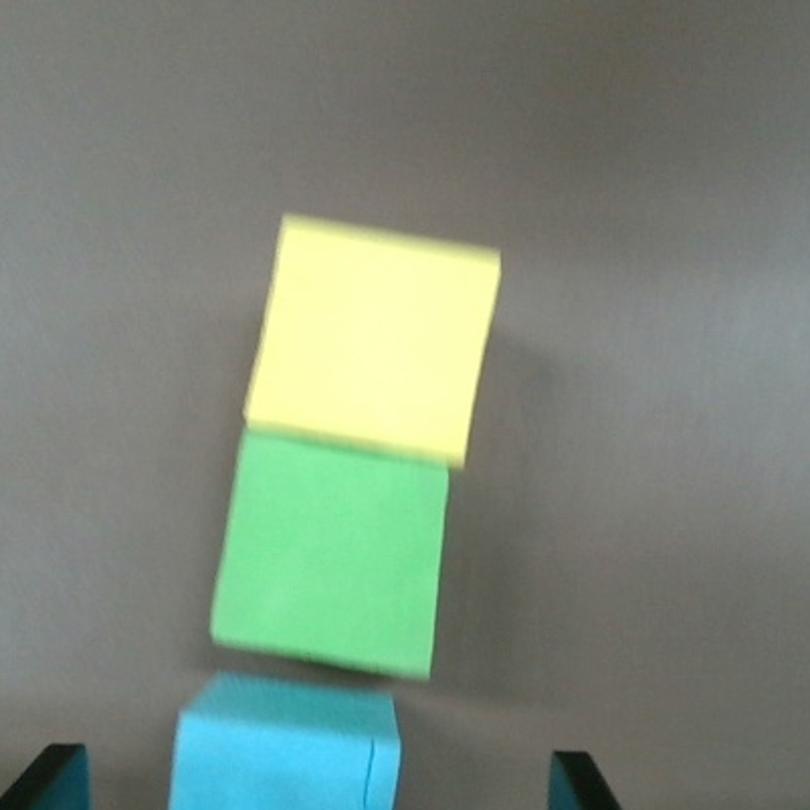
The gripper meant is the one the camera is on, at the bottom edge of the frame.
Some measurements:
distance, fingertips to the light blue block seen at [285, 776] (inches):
1.4
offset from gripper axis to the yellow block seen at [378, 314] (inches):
right by 0.5, up by 4.2
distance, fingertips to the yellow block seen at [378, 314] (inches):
4.9
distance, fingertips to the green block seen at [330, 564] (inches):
2.5
